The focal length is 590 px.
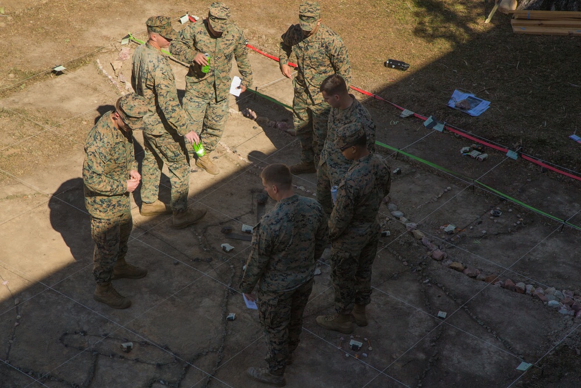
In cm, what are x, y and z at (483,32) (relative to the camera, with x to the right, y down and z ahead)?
(387, -324, 1188)

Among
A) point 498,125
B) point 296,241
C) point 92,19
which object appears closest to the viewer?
point 296,241

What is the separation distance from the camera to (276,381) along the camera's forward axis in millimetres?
5285

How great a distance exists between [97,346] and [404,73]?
7326 mm

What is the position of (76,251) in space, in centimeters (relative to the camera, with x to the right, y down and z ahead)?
(-246, 66, 682)

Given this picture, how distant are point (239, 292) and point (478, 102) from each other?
5.56 metres

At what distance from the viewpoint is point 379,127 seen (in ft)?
30.4

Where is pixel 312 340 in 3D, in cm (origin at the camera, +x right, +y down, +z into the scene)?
(21, 144, 582)

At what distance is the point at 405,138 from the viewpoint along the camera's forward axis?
900 centimetres

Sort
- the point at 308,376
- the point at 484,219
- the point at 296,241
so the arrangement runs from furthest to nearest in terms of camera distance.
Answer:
the point at 484,219
the point at 308,376
the point at 296,241

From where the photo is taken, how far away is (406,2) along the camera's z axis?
13.0m

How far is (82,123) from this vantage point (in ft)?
29.9

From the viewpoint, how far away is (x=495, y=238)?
7160 mm

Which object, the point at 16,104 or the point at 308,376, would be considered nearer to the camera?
the point at 308,376

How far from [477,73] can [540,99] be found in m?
1.23

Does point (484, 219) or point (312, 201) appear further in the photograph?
point (484, 219)

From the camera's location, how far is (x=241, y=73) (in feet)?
27.3

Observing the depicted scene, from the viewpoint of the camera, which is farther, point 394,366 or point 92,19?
point 92,19

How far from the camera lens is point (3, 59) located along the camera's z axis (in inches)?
422

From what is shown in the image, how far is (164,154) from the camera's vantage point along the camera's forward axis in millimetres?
6980

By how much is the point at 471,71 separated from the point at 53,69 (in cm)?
740

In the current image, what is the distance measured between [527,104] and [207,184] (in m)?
5.40

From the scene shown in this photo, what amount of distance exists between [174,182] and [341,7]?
7.43 m
